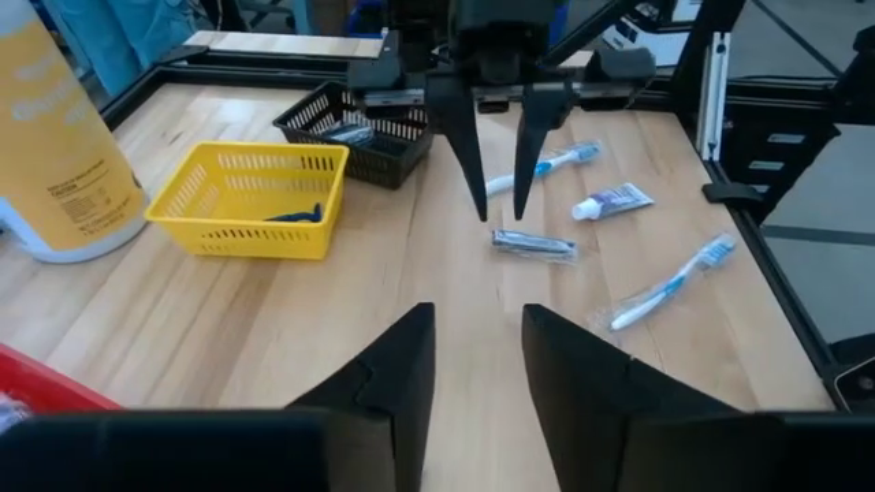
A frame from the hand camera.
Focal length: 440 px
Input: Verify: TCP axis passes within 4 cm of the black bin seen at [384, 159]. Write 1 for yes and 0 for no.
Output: 0
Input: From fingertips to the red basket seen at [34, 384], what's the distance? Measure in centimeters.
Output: 32.9 cm
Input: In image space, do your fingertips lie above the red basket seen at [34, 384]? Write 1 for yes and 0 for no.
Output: 1
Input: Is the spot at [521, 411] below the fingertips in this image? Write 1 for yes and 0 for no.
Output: 1
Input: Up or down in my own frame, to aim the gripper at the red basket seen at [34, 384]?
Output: down
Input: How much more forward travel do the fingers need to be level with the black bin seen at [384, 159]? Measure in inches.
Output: 13.6 in
